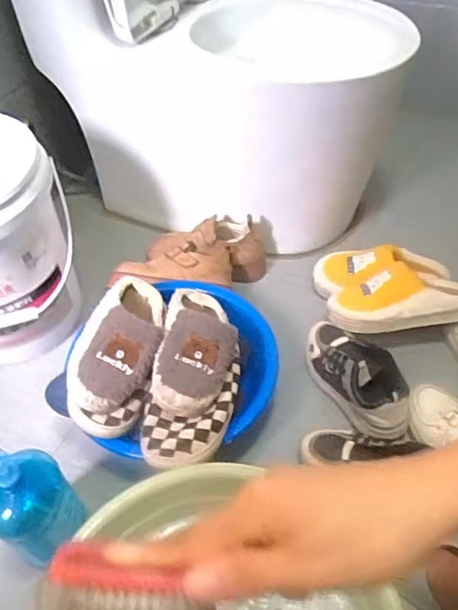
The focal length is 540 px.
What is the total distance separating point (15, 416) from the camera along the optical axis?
0.923m

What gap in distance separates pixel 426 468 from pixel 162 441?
522 mm

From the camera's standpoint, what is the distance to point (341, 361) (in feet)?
2.855

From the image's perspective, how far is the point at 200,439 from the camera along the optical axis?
2.394 feet

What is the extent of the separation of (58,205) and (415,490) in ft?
2.637

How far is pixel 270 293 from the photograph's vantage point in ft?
3.533

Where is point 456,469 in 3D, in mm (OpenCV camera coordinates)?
(103, 76, 245)

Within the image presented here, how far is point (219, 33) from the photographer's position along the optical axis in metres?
1.045

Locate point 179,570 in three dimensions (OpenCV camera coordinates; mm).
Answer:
(-24, 127, 252)

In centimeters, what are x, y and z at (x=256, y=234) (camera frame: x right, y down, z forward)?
(5.2, -13.1, 105.5)

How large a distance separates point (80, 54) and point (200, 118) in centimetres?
23.5

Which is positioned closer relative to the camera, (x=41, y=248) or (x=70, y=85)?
(x=41, y=248)

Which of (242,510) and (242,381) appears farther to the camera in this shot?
(242,381)

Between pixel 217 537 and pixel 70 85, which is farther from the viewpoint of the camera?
pixel 70 85

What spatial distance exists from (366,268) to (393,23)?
421 mm

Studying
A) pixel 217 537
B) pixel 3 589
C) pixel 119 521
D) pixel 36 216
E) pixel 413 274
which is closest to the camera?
pixel 217 537

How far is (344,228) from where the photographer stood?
3.986 feet

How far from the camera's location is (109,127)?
106.6 centimetres

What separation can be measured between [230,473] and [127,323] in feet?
0.902

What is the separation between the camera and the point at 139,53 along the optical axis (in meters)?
0.950

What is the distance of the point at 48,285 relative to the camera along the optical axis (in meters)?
0.926

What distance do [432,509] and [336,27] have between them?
958 mm

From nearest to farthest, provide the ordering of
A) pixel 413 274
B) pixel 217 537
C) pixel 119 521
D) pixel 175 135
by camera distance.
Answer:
pixel 217 537
pixel 119 521
pixel 413 274
pixel 175 135
